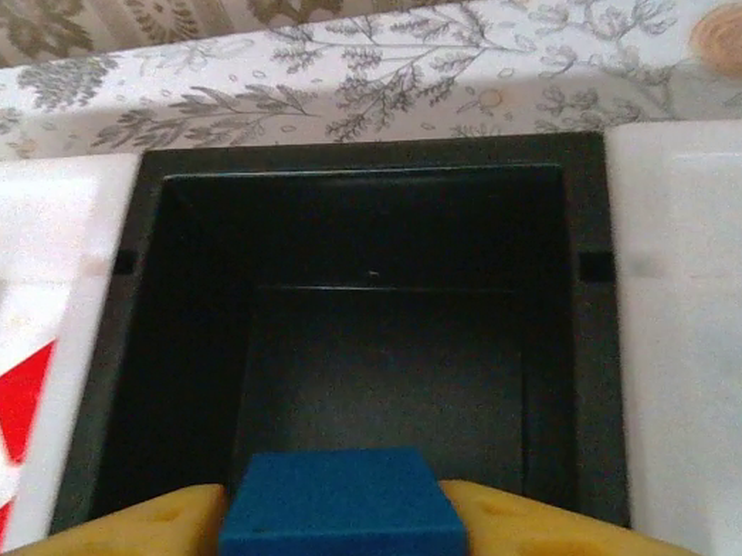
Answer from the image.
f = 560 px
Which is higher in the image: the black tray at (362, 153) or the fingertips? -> The black tray at (362, 153)
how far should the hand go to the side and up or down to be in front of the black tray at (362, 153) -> Right: 0.9 cm and up: 4.6 cm
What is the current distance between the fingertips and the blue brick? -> 2.2 cm
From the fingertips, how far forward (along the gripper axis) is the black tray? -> 7.4 cm
